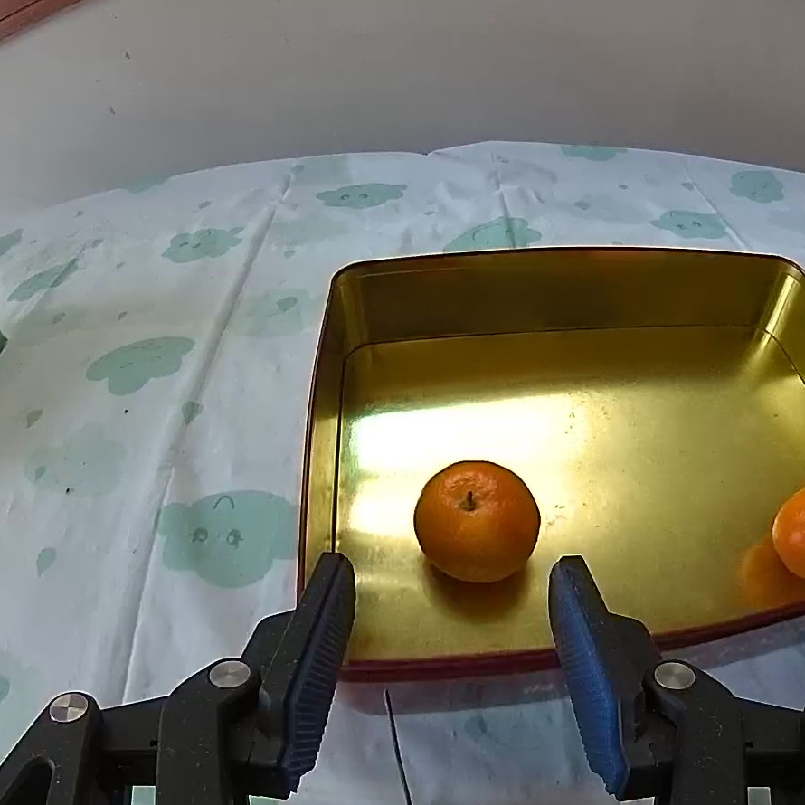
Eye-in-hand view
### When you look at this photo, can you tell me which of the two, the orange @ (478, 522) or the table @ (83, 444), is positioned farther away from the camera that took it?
the table

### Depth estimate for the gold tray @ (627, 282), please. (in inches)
10.2 inches, roughly.

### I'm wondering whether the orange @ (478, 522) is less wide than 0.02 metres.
no

